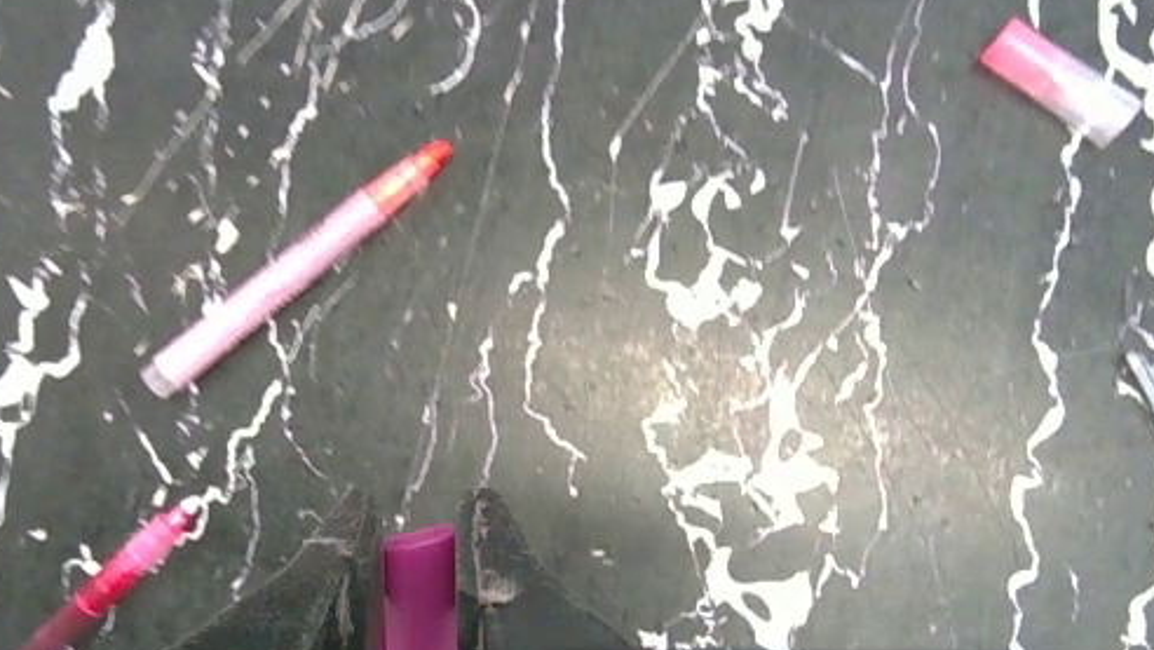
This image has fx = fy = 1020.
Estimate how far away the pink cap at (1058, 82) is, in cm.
25.5
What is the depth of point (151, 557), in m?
0.28
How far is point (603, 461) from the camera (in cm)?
27.3
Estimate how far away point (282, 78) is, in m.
0.29
